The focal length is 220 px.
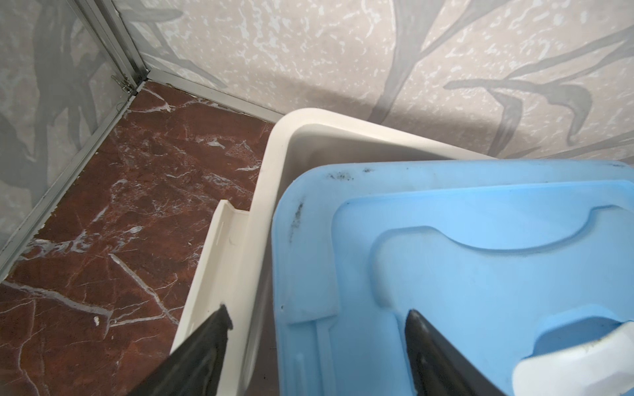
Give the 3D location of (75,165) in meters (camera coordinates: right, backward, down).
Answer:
(-0.344, -0.317, -0.042)

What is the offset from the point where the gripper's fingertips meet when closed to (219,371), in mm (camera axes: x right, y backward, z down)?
(-37, 8, 13)

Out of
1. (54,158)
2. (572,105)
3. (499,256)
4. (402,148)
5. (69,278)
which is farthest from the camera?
(54,158)

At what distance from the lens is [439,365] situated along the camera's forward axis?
0.07 metres

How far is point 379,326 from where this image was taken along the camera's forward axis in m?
0.10

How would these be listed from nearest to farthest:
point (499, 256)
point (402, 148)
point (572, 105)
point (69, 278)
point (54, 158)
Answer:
1. point (499, 256)
2. point (402, 148)
3. point (69, 278)
4. point (572, 105)
5. point (54, 158)

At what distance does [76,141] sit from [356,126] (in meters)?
0.41

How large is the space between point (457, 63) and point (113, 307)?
1.511ft

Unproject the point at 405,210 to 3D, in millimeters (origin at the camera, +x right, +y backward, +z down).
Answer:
(47, -118, 6)

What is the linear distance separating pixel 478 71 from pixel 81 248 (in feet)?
1.62

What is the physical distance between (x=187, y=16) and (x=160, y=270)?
0.972 ft

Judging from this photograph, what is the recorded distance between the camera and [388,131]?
17.6cm

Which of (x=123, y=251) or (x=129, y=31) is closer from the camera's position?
(x=123, y=251)

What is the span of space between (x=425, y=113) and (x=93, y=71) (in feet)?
1.58

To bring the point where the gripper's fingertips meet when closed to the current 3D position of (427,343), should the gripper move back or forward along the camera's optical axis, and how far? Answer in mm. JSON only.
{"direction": "back", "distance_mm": 19}

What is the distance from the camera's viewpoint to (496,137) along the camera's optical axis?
0.34 meters

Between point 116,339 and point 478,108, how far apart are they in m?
0.50

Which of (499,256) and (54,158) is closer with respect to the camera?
(499,256)

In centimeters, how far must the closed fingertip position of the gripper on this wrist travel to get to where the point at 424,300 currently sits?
5.3

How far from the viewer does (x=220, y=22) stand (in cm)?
28.1

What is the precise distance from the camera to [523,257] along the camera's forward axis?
0.413 feet

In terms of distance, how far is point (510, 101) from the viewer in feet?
0.94

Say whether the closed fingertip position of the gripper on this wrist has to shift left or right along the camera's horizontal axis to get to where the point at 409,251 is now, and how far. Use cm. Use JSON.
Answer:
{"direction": "right", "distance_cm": 4.8}

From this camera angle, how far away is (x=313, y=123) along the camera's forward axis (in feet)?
0.53

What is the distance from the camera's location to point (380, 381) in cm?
8.7

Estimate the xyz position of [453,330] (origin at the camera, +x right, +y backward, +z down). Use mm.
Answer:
(65, -105, 59)

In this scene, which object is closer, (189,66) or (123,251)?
(123,251)
